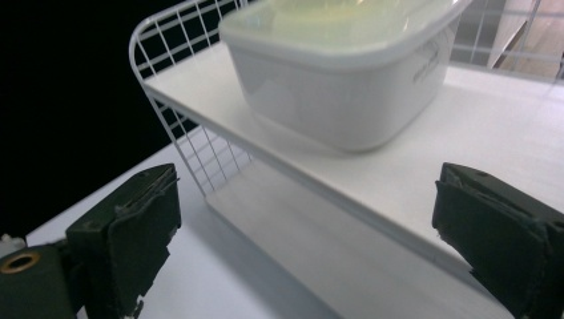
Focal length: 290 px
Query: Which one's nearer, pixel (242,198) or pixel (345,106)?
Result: pixel (345,106)
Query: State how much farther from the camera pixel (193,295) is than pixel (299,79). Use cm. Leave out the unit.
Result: 18.1
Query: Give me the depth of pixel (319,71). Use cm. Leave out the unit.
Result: 13.8
